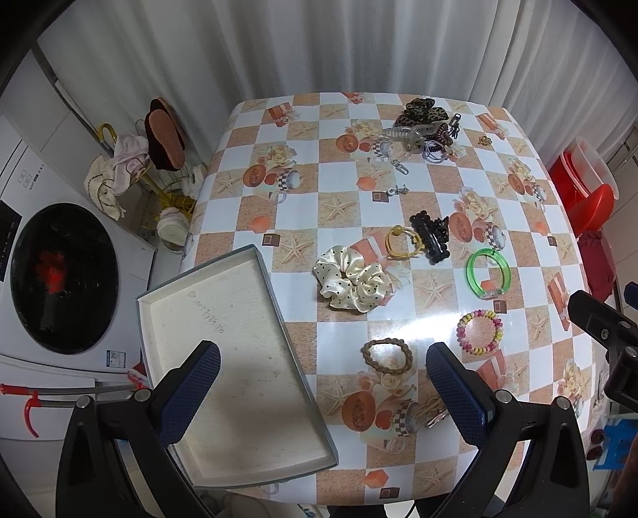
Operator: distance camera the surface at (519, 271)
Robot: About 30.2 cm
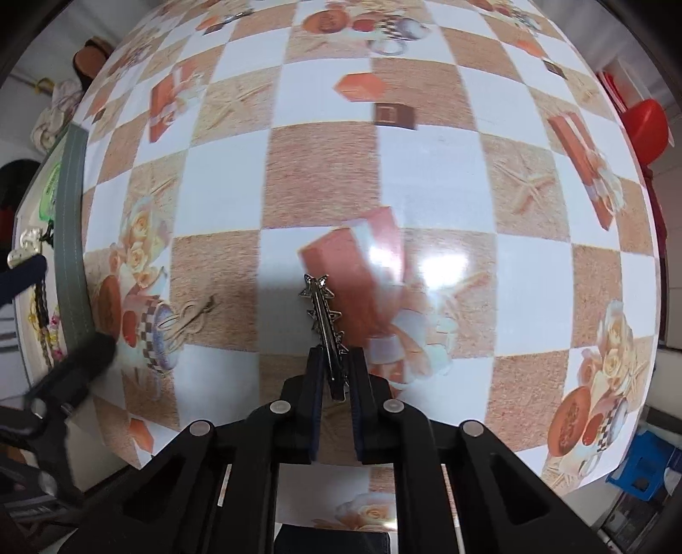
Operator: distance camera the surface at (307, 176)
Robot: About 13.4 cm
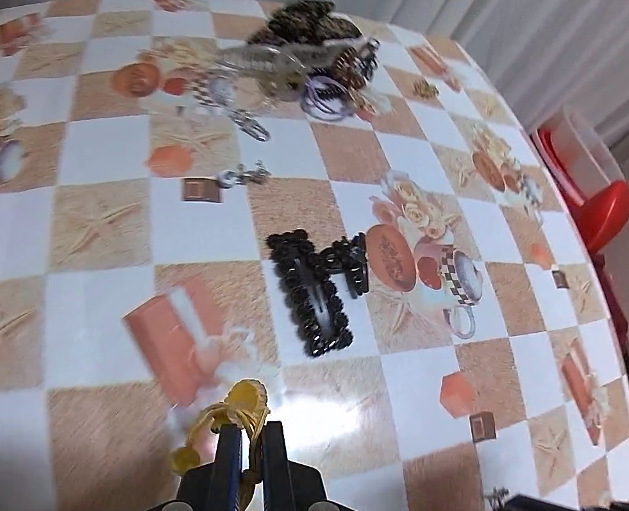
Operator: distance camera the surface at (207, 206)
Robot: About 24.6 cm
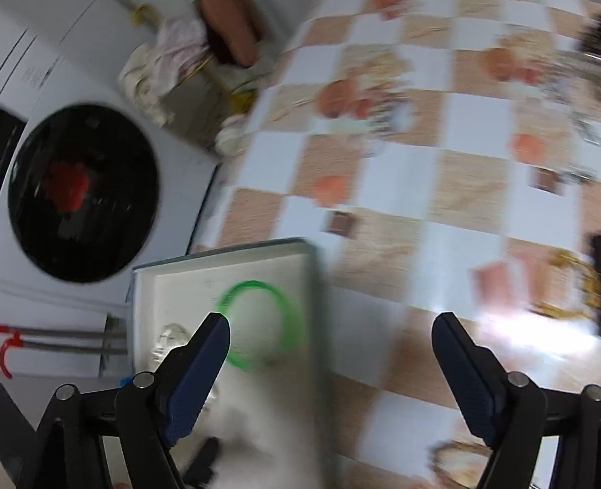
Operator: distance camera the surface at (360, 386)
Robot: About 21.3 cm
